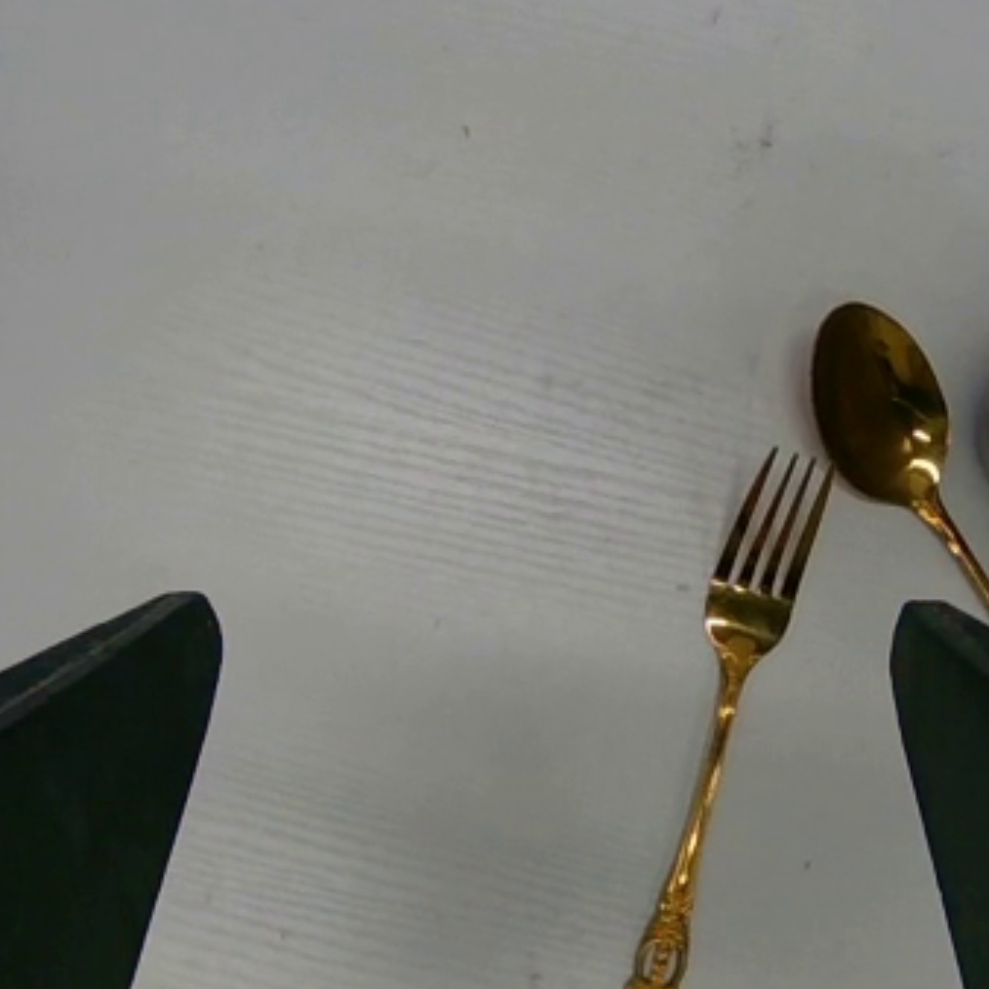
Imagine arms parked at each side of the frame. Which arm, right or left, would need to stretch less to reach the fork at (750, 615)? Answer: Right
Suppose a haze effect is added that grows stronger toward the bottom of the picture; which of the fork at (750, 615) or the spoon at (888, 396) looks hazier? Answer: The fork
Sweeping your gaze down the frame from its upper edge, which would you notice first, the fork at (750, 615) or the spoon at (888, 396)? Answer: The spoon
